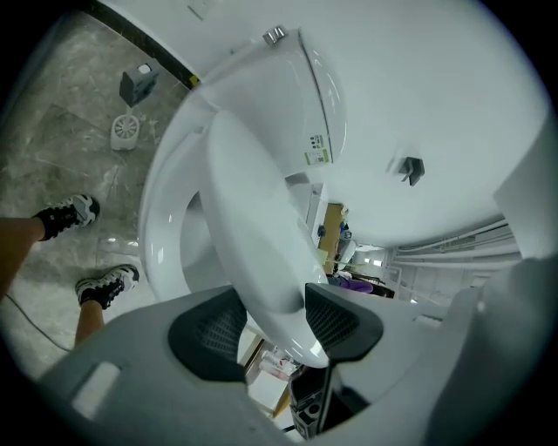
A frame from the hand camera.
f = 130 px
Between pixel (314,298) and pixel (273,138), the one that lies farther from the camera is pixel (273,138).
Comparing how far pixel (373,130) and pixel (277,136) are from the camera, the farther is pixel (373,130).
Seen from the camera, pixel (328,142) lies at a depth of 0.336 metres.
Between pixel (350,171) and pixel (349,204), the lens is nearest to pixel (350,171).
